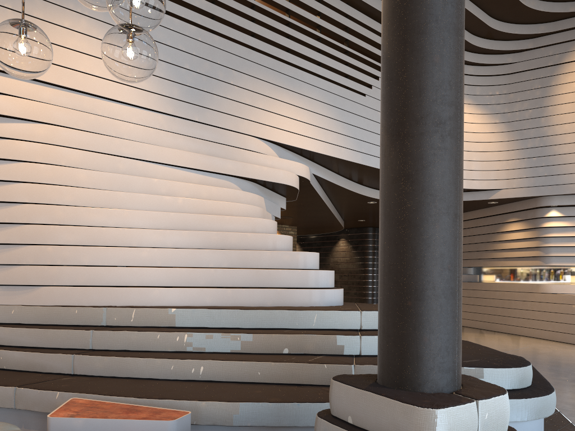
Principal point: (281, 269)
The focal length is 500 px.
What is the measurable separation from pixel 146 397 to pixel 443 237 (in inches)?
88.4

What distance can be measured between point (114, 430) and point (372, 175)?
6.48m

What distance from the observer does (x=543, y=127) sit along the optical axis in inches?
354

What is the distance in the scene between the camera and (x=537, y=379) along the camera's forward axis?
4.09 meters

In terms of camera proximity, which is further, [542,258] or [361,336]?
[542,258]

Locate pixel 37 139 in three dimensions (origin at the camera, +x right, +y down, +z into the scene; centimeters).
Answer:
(-215, -114, 436)

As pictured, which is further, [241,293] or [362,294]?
[362,294]

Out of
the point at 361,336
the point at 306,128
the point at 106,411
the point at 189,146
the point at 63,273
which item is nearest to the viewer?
the point at 106,411

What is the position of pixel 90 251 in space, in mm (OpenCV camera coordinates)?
(-1712, -155, 4424)

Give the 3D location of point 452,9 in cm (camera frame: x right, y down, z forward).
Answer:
(75, -113, 216)

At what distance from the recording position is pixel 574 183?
878 cm

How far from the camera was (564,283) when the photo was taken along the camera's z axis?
9.80 m

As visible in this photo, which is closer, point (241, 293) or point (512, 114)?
point (241, 293)

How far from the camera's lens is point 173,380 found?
383cm

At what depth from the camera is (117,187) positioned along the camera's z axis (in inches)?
187

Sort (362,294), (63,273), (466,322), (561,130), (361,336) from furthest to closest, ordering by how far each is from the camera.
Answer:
1. (362,294)
2. (466,322)
3. (561,130)
4. (63,273)
5. (361,336)

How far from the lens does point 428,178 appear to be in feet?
6.98

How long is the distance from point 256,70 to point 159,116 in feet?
5.06

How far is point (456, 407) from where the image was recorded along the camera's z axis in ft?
6.25

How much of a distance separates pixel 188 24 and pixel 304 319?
11.5 ft

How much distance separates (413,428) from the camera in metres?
1.89

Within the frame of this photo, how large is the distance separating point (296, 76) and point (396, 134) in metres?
4.73

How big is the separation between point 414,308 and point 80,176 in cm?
357
